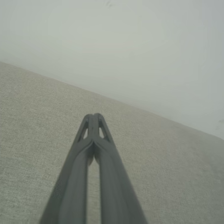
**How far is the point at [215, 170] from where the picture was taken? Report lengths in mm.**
about 376 millimeters

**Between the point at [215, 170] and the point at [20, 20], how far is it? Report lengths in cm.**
about 73.8 centimeters

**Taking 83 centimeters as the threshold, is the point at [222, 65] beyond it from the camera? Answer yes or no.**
no

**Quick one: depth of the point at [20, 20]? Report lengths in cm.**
about 49.5 centimeters

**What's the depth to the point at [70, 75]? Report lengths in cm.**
about 61.7 centimeters

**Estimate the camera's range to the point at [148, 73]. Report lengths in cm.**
about 64.1 centimeters

